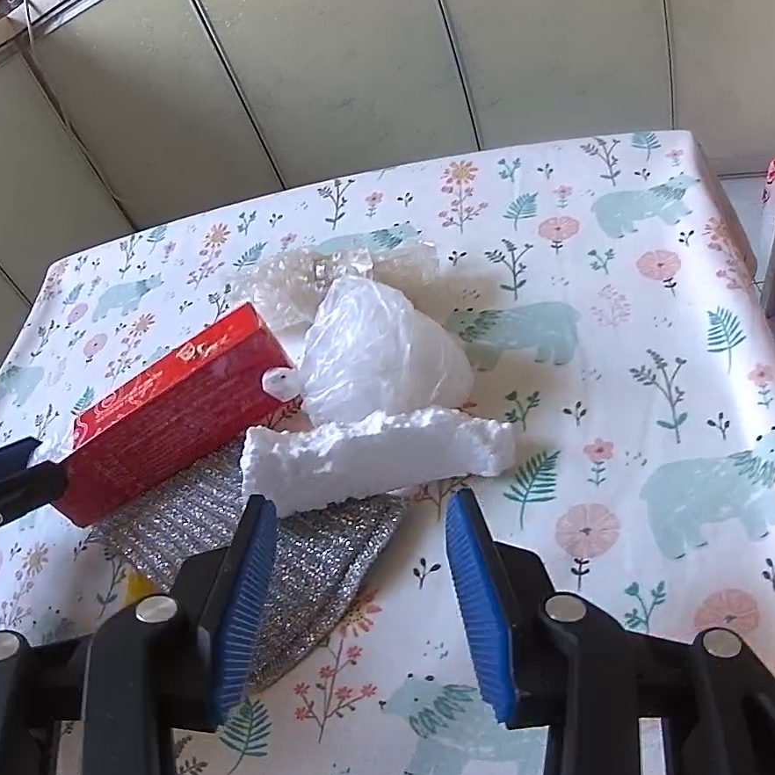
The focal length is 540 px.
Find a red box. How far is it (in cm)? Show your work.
Location: (199, 396)
Endpoints: (134, 376), (191, 462)
Apparent span = sqrt((191 - 134)^2 + (462 - 376)^2) = 103 px
Actual span ≈ 4.6 cm
Distance = focal length * actual span / apparent span = 540 * 4.6 / 103 = 24.1 cm
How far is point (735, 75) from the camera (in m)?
0.722
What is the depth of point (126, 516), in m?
0.233
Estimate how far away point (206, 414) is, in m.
0.227
